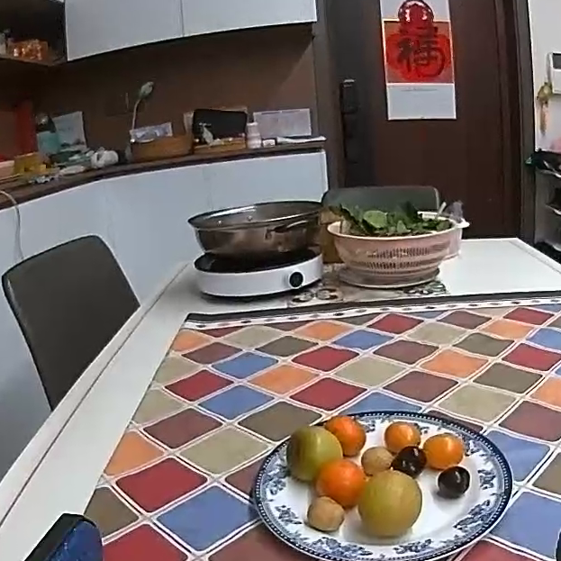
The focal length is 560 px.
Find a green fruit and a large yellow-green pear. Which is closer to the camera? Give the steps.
Green fruit: at (312, 452), depth ≈ 46.1 cm
Large yellow-green pear: at (388, 502), depth ≈ 39.2 cm
Depths: 39.2 < 46.1
Answer: large yellow-green pear
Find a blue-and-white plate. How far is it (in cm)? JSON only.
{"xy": [481, 515], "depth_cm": 40.4}
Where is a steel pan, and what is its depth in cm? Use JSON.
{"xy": [258, 232], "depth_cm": 93.5}
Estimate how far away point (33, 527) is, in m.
0.431
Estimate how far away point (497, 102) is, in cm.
235.2
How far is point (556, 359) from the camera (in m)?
0.679
